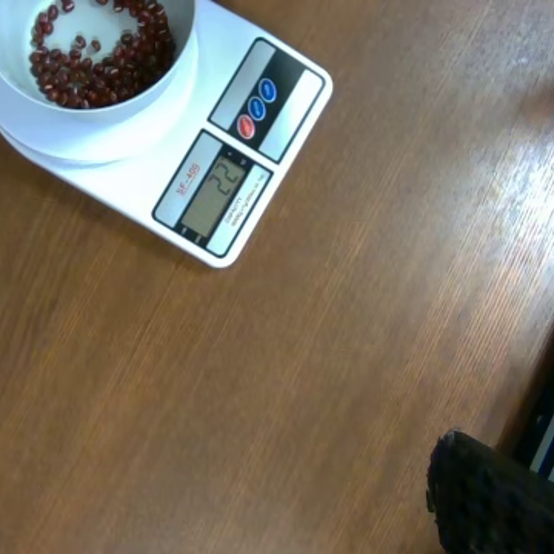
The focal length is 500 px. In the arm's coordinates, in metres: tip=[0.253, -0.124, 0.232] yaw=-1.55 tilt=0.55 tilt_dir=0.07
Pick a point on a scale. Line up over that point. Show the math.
Scale: pixel (206, 148)
Where the gripper would land: (214, 360)
Offset right in the image ~ -0.006 m
Offset up in the image ~ 0.139 m
Image right, in the arm's axes = (cos(yaw), sin(yaw)) = (cos(-1.55), sin(-1.55)) = (0.021, -1.000)
Image up, in the arm's axes = (-sin(yaw), cos(yaw)) = (1.000, 0.021)
Move = offset right * image right + offset up * image up = -0.006 * (0.021, -1.000) + 0.139 * (1.000, 0.021) = (0.139, 0.009) m
New position = tip + move = (0.253, -0.124) + (0.139, 0.009) = (0.392, -0.115) m
Distance to move = sqrt(0.139**2 + 0.009**2) = 0.139 m
Lined up before the move (within 0.02 m)? 0.139 >= 0.02, so no
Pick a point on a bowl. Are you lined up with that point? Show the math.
Bowl: pixel (0, 39)
Where the gripper would land: (214, 360)
Offset right in the image ~ -0.124 m
Offset up in the image ~ 0.187 m
Image right, in the arm's axes = (cos(yaw), sin(yaw)) = (cos(-1.55), sin(-1.55)) = (0.021, -1.000)
Image up, in the arm's axes = (-sin(yaw), cos(yaw)) = (1.000, 0.021)
Move = offset right * image right + offset up * image up = -0.124 * (0.021, -1.000) + 0.187 * (1.000, 0.021) = (0.184, 0.128) m
New position = tip + move = (0.253, -0.124) + (0.184, 0.128) = (0.437, 0.004) m
Distance to move = sqrt(0.184**2 + 0.128**2) = 0.224 m
Lined up (within 0.02 m)? 0.224 >= 0.02, so no
